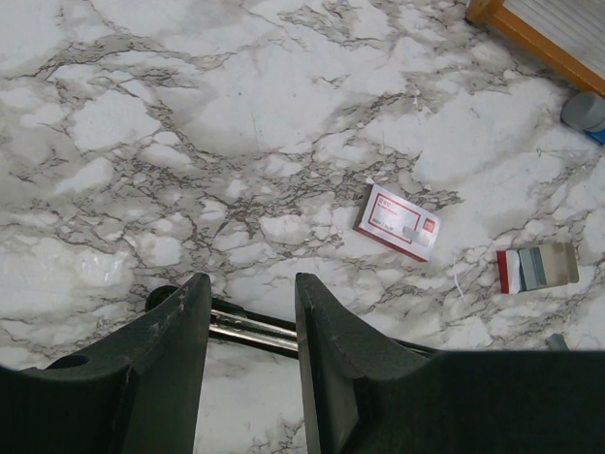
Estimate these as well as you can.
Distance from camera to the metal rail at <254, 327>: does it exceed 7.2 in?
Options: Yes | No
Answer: Yes
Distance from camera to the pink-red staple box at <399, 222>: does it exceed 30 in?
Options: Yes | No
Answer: No
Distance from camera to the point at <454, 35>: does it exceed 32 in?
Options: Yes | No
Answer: No
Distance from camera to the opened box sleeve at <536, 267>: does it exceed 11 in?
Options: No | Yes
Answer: Yes
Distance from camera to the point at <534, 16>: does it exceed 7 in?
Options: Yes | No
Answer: Yes
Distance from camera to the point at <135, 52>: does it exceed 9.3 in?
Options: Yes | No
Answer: Yes
